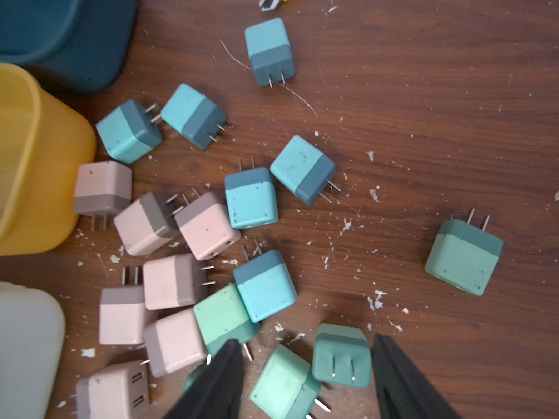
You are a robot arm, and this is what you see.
**gripper cam: up or down to line up with the dark blue bin at pixel (x=66, y=39)?
[1] up [2] down**
[1] up

**How far ahead, along the approach direction, is the yellow bin at pixel (x=28, y=197) from the gripper fingers?
[1] 252 millimetres [2] 126 millimetres**
[2] 126 millimetres

**For alignment with the yellow bin at pixel (x=28, y=197), would you move the gripper left or right?
[1] left [2] right**
[1] left

**How far do I need to slide sideways to line up with the dark blue bin at pixel (x=66, y=39)?
[1] right: 219 millimetres [2] left: 219 millimetres**
[2] left: 219 millimetres

**What's the along-axis gap between the gripper tips and the dark blue bin at pixel (x=66, y=39)?
[1] 471 millimetres [2] 202 millimetres [3] 132 millimetres [4] 309 millimetres**
[2] 202 millimetres

